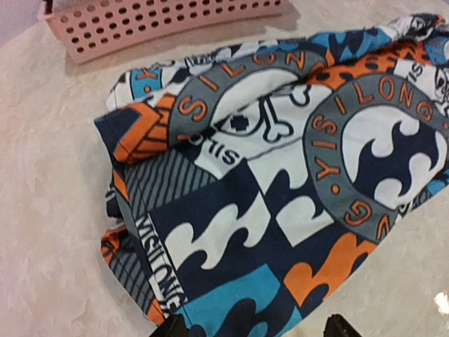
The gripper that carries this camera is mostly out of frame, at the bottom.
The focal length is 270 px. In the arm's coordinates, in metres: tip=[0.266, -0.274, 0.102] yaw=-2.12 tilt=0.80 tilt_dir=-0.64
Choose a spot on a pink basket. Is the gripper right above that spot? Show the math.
Pink basket: at (95, 28)
Going straight down, the gripper lands at: (244, 313)
Gap right in the image ≈ -0.164 m
Gap up in the image ≈ 0.248 m
Image right, in the arm's axes = (cos(yaw), sin(yaw)) = (cos(-2.12), sin(-2.12)) = (-0.522, -0.853)
Image up, in the arm's axes = (-sin(yaw), cos(yaw)) = (0.853, -0.522)
Move = gap right × image right + gap up × image up = -0.164 × (-0.522, -0.853) + 0.248 × (0.853, -0.522) = (0.297, 0.010) m
Target = tip + move = (0.266, -0.274) + (0.297, 0.010) = (0.563, -0.264) m
Length of the move = √(0.297² + 0.010²) = 0.297 m
Lined up (within 0.02 m)? 0.297 ≥ 0.02, so no
